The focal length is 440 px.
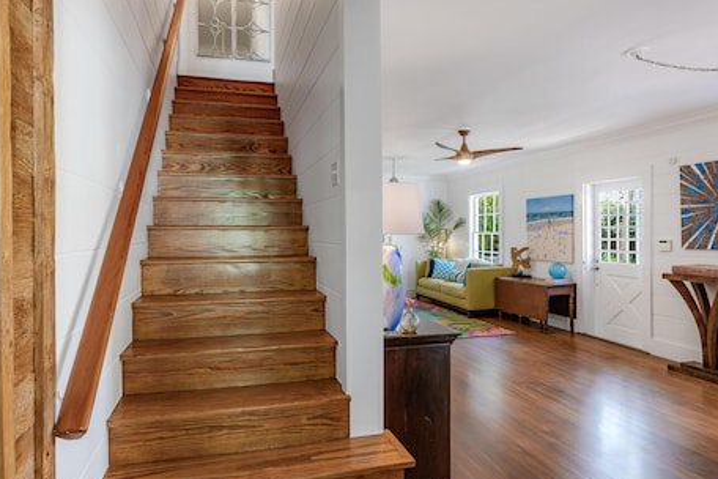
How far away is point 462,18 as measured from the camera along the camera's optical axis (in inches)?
100

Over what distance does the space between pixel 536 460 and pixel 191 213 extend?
2.59 m

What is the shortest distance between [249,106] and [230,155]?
2.82ft

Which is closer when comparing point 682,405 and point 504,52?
point 504,52

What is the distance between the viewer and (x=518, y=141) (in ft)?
19.2

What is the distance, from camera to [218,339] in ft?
6.92

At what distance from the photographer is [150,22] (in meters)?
2.65

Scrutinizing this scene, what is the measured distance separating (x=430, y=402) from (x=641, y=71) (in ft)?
9.56

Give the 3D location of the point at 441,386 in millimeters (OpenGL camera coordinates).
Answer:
(426, -766, -2309)

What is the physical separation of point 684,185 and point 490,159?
3035mm

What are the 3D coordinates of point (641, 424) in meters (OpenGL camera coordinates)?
(2.02, -1.32, -3.24)

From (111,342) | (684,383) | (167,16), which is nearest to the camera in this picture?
(111,342)

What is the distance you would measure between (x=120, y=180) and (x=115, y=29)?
625 millimetres

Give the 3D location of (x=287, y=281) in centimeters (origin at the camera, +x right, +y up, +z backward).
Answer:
(-41, -23, -245)

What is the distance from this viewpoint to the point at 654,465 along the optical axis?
8.78ft

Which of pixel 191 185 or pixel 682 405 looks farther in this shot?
pixel 682 405

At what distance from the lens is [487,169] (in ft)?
26.1

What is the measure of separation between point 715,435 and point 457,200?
6267 millimetres

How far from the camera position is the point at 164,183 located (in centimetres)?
281

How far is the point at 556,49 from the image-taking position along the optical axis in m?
2.98

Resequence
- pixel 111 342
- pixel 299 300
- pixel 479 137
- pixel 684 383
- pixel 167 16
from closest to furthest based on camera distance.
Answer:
pixel 111 342 < pixel 299 300 < pixel 167 16 < pixel 684 383 < pixel 479 137

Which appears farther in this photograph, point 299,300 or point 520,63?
point 520,63

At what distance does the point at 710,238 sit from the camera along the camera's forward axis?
4484 mm
